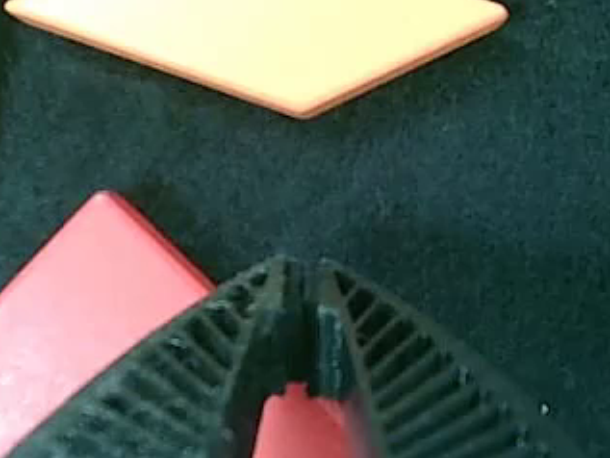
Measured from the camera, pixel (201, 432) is 9.6 centimetres away.
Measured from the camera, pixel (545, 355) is 13.3 centimetres away.
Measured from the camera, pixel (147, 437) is 9.5 centimetres away.
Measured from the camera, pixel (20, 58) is 13.8 centimetres away.
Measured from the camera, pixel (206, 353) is 11.0 centimetres away.
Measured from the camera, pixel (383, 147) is 13.4 centimetres away.
